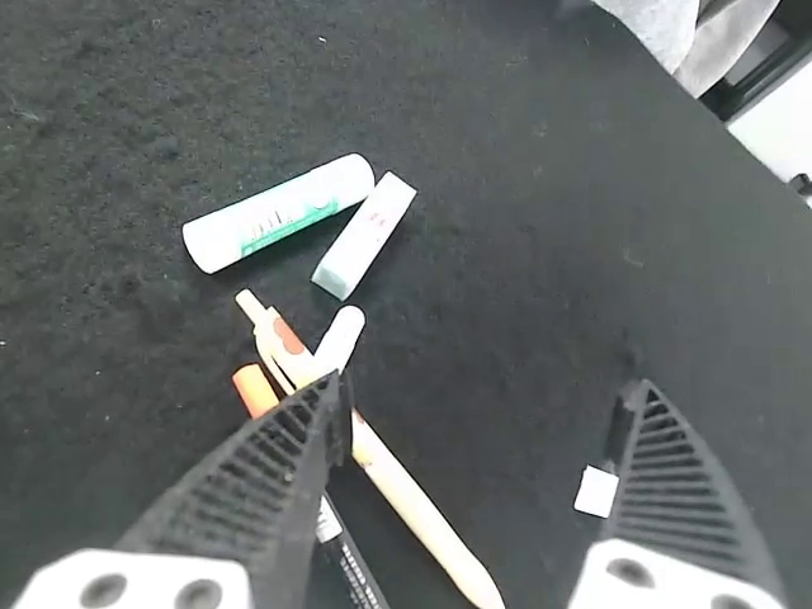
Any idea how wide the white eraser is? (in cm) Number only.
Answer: 1.6
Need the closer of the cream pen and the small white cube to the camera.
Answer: cream pen
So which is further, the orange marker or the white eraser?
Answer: white eraser
